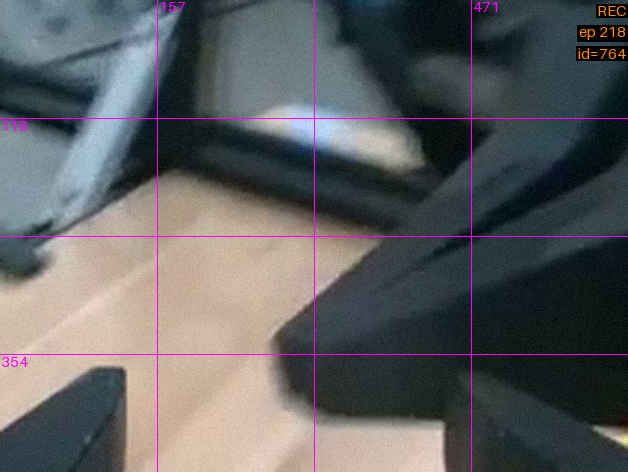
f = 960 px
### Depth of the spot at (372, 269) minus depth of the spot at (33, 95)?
-546 millimeters

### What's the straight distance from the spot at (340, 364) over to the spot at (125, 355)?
336 millimeters

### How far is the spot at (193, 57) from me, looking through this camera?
599 millimeters

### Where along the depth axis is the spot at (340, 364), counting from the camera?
132 millimeters

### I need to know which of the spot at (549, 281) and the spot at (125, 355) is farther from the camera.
the spot at (125, 355)

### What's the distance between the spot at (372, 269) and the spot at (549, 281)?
25 millimeters

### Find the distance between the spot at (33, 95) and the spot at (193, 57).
159 millimeters

